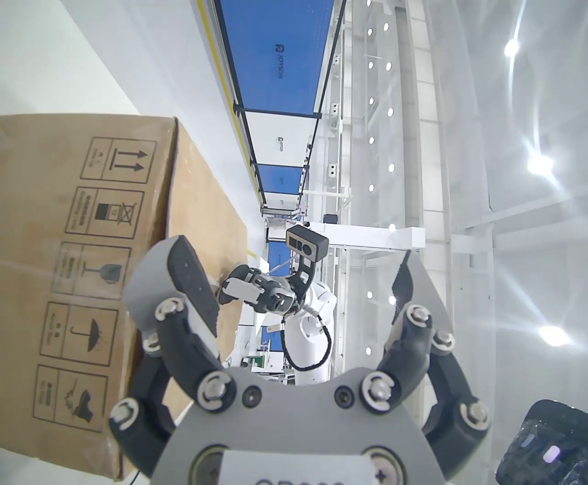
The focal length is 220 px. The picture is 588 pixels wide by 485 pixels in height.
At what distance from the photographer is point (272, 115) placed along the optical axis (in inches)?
110.95

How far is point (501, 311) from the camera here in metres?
3.920

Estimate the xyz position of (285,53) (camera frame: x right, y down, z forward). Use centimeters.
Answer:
(-13.0, -181.2, 203.1)

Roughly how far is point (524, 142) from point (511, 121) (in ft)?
1.682

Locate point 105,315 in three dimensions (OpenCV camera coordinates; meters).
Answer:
(-0.105, 0.039, 0.114)

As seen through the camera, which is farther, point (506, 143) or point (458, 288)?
point (458, 288)

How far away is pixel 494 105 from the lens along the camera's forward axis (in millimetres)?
3983

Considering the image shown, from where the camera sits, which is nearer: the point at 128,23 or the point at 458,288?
the point at 128,23

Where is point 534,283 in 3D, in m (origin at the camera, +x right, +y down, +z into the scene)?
(3.887, 0.672, 3.329)

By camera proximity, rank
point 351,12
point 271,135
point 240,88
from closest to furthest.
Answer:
point 240,88 < point 271,135 < point 351,12

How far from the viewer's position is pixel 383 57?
6.210 meters

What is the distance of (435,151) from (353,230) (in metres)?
2.804

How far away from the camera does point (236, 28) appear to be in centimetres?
181.5

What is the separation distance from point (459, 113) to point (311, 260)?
257.94 inches

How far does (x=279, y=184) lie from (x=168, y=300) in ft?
15.819

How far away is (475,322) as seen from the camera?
4.481 metres

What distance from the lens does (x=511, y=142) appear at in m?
3.732

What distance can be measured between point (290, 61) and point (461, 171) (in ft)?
15.636

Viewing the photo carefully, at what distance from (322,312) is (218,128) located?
8.310 feet

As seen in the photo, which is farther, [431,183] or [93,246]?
[431,183]

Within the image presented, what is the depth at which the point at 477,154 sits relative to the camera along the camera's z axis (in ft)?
14.728

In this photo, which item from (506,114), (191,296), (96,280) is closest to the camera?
(191,296)

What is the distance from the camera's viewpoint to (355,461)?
0.045 m
